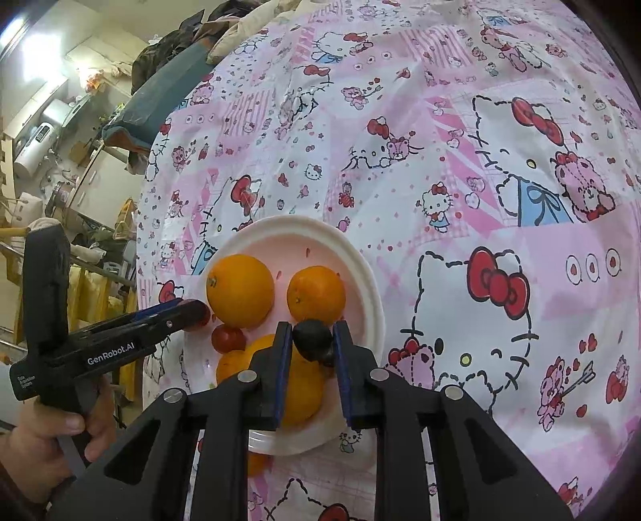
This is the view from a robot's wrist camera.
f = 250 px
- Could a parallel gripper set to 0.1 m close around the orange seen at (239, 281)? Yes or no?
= yes
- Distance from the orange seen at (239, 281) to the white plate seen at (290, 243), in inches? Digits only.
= 2
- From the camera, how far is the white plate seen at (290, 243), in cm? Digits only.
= 21
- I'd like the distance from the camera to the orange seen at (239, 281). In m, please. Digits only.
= 0.18
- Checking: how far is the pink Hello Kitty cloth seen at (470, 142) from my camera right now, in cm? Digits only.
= 15
